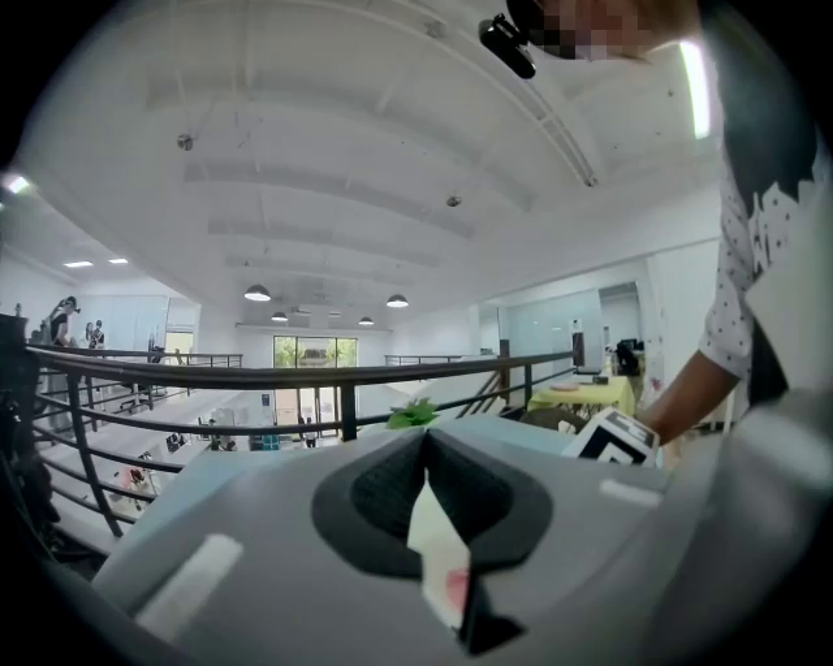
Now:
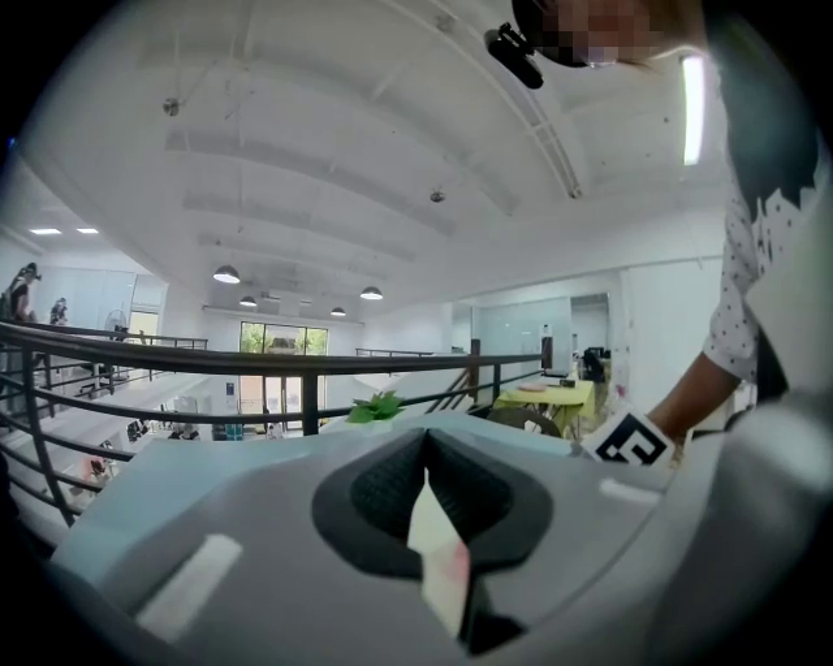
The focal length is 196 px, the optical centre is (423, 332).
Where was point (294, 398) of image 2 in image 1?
[328, 407]
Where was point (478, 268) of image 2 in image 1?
[501, 267]
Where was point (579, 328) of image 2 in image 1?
[611, 320]
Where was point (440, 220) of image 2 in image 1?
[459, 223]
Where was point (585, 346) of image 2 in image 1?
[617, 339]
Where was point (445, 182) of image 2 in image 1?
[460, 186]
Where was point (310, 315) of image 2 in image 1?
[339, 326]
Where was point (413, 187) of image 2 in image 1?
[428, 195]
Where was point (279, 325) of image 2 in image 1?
[310, 337]
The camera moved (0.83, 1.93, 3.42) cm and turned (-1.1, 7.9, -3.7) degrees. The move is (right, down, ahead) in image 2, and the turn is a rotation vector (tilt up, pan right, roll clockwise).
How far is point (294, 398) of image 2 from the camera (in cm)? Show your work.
Same point in image 1: (328, 407)
Lens distortion: too large to triangulate
Depth ≈ 610.6 cm
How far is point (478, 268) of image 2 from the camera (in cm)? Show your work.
Same point in image 1: (501, 267)
Lens distortion: small
Without the rotation = (501, 267) rotated by (1.1, -7.9, 3.7) degrees = (475, 270)
Parallax in x = 475 - 478 = -3 px, too small to triangulate
Depth ≈ 413.1 cm
